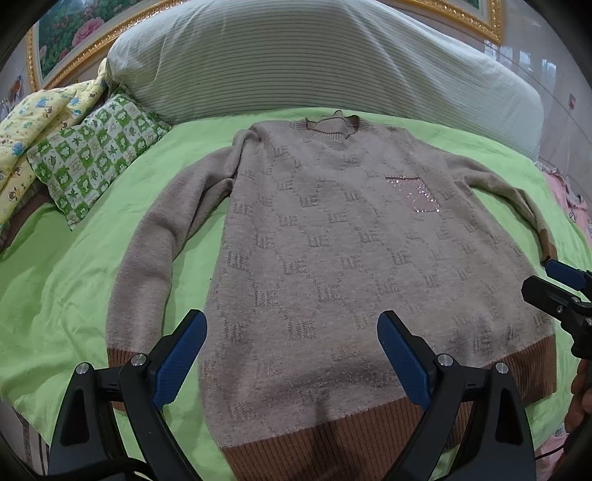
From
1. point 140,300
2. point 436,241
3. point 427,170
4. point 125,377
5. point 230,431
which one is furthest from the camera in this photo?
point 427,170

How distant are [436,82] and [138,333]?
749mm

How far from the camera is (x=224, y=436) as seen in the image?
0.426 feet

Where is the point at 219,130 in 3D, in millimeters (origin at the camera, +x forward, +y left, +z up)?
(429, 156, 261)

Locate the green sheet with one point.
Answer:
(56, 289)

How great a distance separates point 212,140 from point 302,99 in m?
0.22

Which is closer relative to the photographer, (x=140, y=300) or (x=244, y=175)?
(x=140, y=300)

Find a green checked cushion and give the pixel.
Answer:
[93,155]

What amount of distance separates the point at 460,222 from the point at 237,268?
1.086ft

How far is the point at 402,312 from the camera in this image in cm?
20.5

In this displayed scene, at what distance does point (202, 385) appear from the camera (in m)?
0.15

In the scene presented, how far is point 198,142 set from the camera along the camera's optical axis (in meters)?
0.41

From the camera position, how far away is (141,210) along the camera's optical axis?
1.034 ft

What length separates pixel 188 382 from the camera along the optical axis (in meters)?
0.17

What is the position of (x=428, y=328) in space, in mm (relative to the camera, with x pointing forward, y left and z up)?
(192, -139, -78)

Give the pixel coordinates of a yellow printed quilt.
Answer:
[33,126]

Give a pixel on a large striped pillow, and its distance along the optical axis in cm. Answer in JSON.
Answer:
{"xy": [315, 59], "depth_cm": 36.3}

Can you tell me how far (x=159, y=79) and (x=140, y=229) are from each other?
1.389ft

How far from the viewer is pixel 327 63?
1.209 ft

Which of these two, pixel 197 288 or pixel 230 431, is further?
pixel 197 288

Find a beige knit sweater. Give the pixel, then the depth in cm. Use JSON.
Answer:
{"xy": [333, 259], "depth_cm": 24.6}

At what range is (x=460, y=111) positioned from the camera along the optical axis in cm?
41.8
